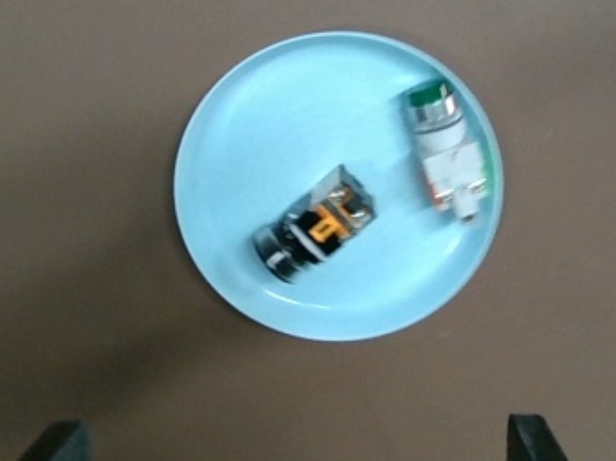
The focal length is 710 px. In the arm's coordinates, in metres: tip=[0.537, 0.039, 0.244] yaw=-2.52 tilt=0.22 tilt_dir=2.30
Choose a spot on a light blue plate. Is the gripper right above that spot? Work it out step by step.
Light blue plate: at (312, 104)
Spot straight below the gripper: (318, 142)
Gap right in the image ≈ -0.002 m
Gap up in the image ≈ 0.023 m
Image right, in the arm's axes = (cos(yaw), sin(yaw)) = (cos(-2.52), sin(-2.52)) = (-0.813, -0.582)
Image up, in the arm's axes = (-sin(yaw), cos(yaw)) = (0.582, -0.813)
Move = gap right × image right + gap up × image up = -0.002 × (-0.813, -0.582) + 0.023 × (0.582, -0.813) = (0.015, -0.018) m
New position = tip + move = (0.537, 0.039) + (0.015, -0.018) = (0.552, 0.021) m
Length of the move = √(0.015² + (-0.018)²) = 0.023 m
Lined up (within 0.02 m)? 0.023 ≥ 0.02, so no
